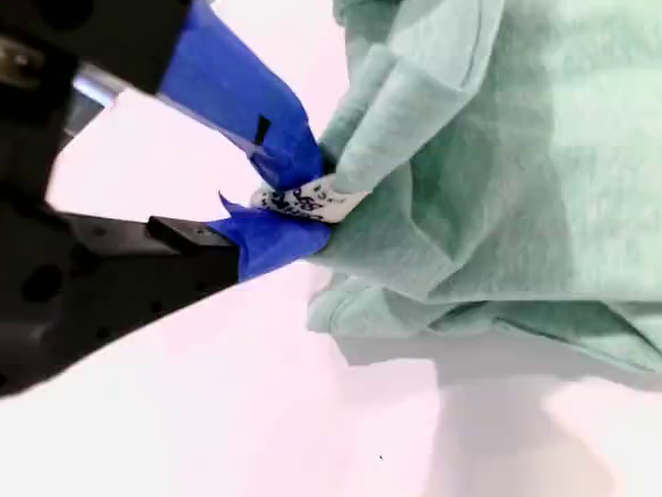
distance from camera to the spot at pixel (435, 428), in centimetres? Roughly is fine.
~14 centimetres

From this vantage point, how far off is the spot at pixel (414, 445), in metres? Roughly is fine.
~0.14 metres

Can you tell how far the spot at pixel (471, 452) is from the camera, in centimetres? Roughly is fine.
~13 centimetres

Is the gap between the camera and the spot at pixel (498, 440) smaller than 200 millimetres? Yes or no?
yes

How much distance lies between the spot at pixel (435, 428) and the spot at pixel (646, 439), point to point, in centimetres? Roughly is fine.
~6 centimetres

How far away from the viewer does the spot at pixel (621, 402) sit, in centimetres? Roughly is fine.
~11 centimetres

